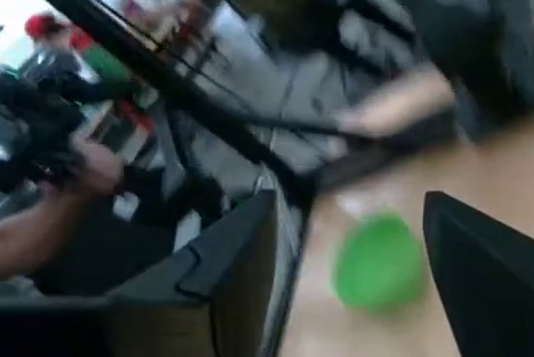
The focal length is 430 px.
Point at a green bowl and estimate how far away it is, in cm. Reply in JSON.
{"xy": [377, 260], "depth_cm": 54.1}
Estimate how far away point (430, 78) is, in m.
0.684
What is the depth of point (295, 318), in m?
0.594
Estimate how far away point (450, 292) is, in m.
0.090
